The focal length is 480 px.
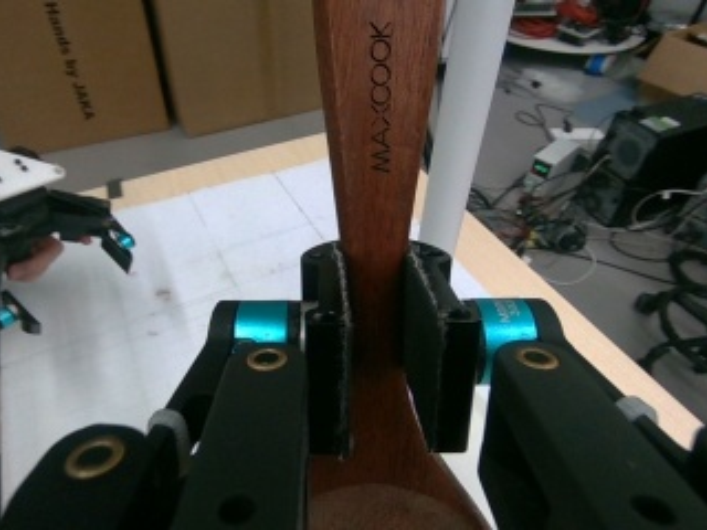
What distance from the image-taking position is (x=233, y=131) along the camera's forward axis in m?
1.99

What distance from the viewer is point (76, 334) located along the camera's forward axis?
479 millimetres

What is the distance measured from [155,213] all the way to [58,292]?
0.16 m

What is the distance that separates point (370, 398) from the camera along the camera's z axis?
10.2 centimetres

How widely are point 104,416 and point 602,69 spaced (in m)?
2.73

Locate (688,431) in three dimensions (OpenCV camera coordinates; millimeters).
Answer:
(294, 147, 441)

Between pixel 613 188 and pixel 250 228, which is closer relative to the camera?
pixel 250 228

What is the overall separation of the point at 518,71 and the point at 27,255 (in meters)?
2.56

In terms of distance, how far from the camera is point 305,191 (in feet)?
2.21

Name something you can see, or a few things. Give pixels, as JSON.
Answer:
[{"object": "wooden spoon", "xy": [381, 133]}]

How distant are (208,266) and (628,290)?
52.48 inches

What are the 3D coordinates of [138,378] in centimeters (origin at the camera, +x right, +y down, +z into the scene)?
(-20.8, 11.0, 44.9)

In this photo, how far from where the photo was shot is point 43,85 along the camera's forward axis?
5.332ft

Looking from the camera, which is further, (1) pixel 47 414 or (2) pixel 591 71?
(2) pixel 591 71

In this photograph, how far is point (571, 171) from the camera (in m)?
1.80

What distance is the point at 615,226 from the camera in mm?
1631

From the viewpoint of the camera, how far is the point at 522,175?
181.3 cm
